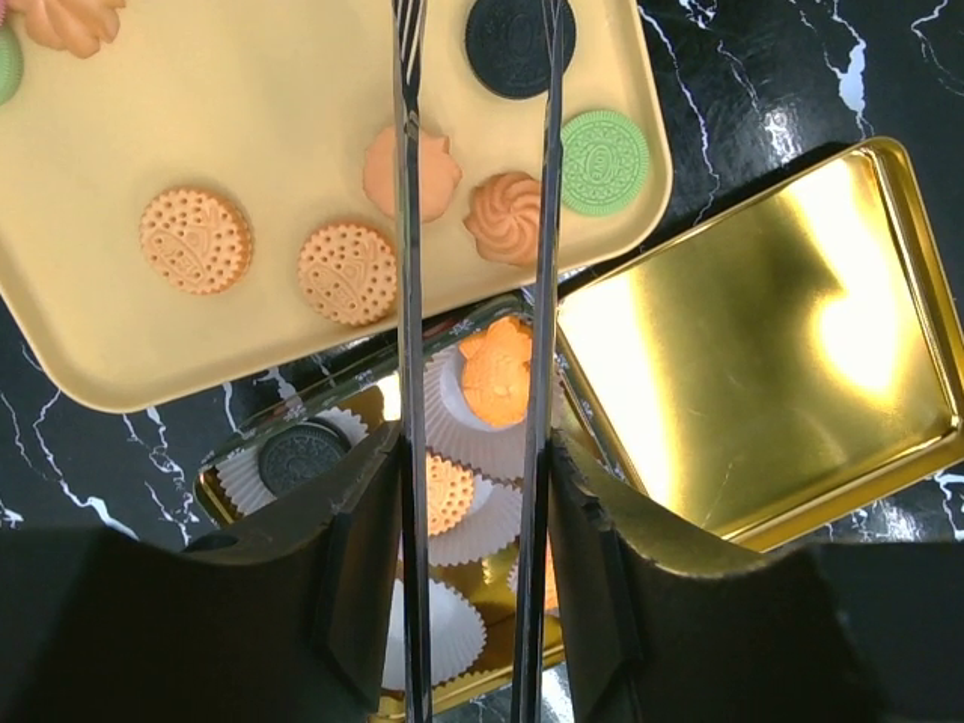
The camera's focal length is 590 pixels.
Please check if the orange cookie located at (196, 237)'s width goes beyond 0.1 metres. Answer in JSON.
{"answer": false}
What's the range from the camera to the black cookie located at (306, 451), in m? Answer in JSON.
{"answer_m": 0.287}
How far do you reckon the black cookie located at (306, 451) is from the beige tray located at (252, 98), in m? Answer in JSON.
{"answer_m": 0.162}
